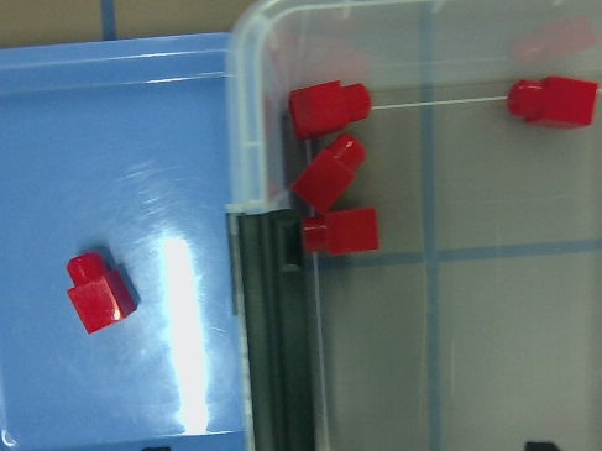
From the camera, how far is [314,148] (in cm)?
43.7

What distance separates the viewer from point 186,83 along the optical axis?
1.433 ft

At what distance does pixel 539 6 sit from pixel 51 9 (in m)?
0.338

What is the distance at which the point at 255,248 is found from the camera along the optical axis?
10.82 inches

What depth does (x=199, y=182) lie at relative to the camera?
44.3cm

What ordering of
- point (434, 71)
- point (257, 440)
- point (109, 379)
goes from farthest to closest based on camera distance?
1. point (109, 379)
2. point (434, 71)
3. point (257, 440)

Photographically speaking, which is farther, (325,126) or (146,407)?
(146,407)

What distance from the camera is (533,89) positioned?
0.424 m

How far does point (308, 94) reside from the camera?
40.9 centimetres

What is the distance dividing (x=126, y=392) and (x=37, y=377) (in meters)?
0.071

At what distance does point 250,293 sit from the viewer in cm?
27.6

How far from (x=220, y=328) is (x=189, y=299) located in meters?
0.033

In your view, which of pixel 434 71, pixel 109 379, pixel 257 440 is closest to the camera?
pixel 257 440

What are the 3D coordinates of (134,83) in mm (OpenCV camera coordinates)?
(-125, -106, 433)

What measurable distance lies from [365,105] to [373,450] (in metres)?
0.277

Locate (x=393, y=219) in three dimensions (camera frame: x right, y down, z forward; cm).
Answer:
(7.3, -0.5, 45.3)

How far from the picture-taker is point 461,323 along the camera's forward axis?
18.21 inches

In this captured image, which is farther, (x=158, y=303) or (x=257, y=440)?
(x=158, y=303)

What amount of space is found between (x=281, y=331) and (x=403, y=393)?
22.3cm

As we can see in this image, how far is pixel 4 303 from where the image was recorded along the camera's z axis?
44.4cm

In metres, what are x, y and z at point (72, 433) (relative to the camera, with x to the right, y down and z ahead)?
(-0.185, 0.168, 0.455)

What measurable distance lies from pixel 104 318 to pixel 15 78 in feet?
0.605

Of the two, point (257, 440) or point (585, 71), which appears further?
point (585, 71)
